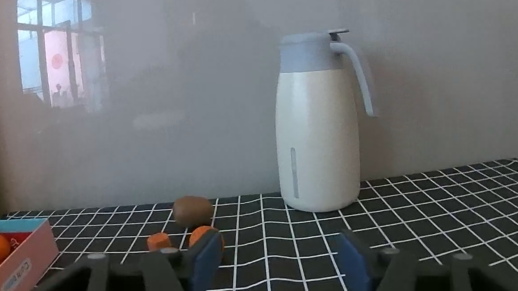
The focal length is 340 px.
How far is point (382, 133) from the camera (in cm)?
60.4
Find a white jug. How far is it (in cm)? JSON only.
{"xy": [316, 116], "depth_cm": 46.2}
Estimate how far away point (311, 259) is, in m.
0.38
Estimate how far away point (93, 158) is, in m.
0.58
